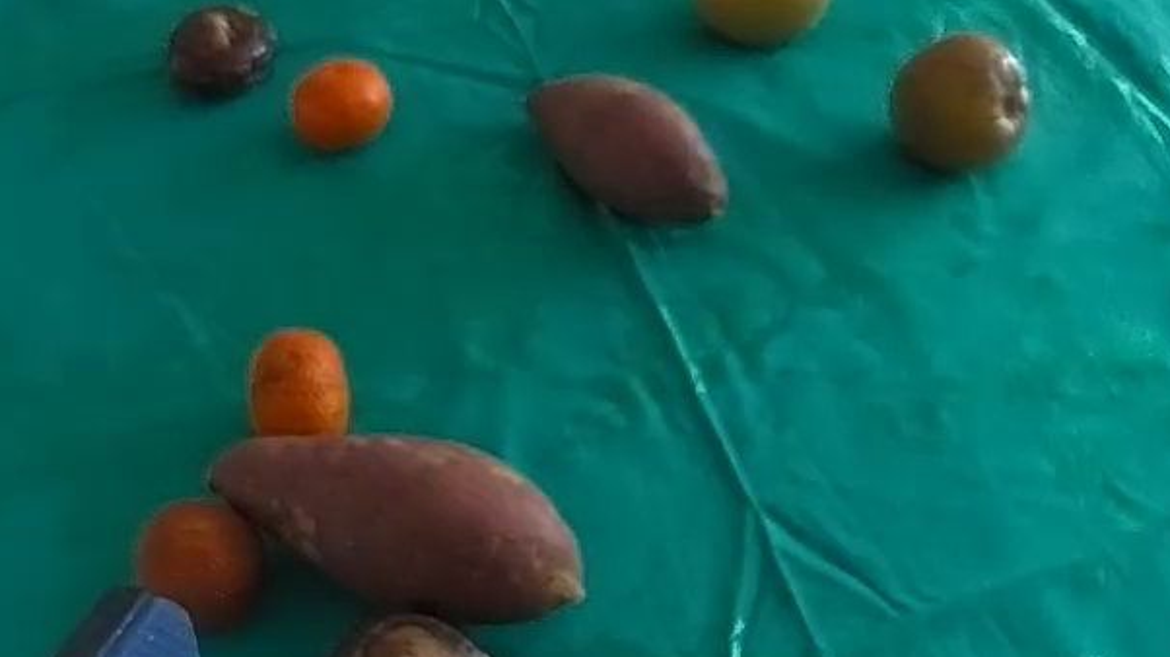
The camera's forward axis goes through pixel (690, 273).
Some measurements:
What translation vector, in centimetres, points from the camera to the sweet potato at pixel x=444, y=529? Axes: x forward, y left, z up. (25.6, 5.2, -5.9)
